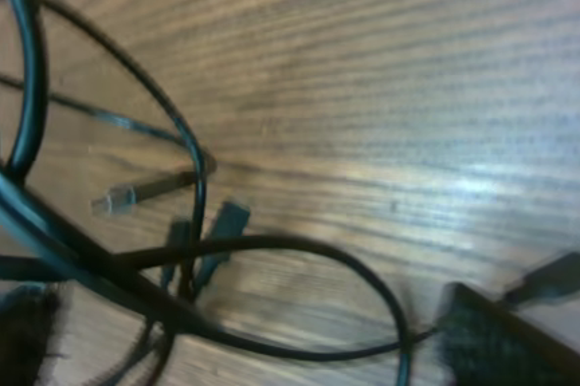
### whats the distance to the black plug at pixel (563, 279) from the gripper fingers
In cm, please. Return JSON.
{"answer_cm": 13.9}

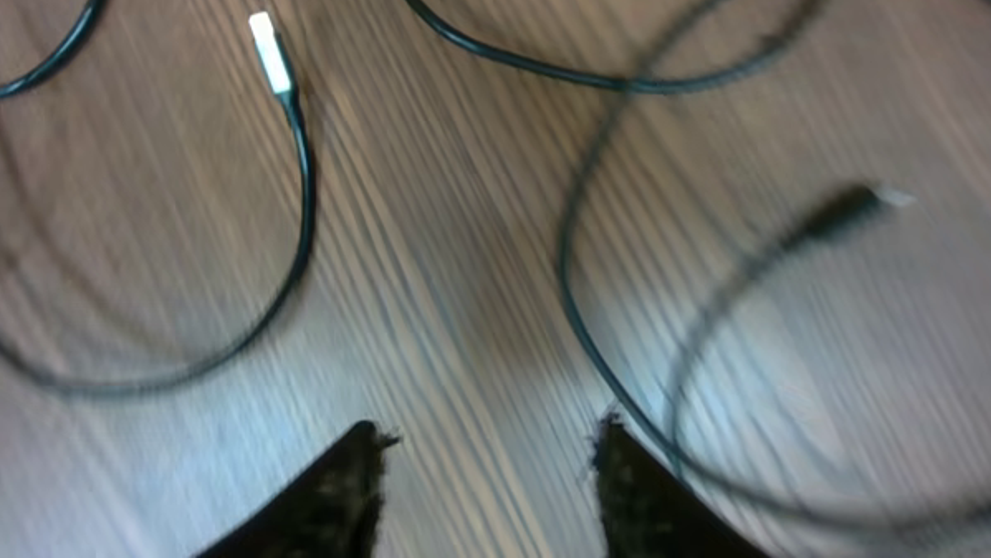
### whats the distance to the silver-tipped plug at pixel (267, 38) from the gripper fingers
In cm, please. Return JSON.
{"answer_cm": 18.3}

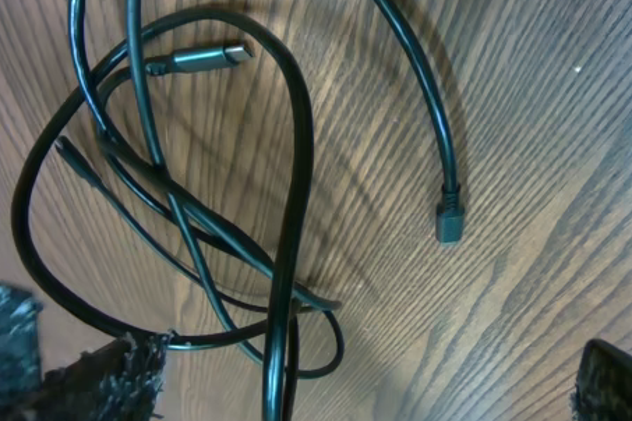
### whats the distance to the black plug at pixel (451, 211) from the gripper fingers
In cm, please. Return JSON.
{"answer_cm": 8.8}

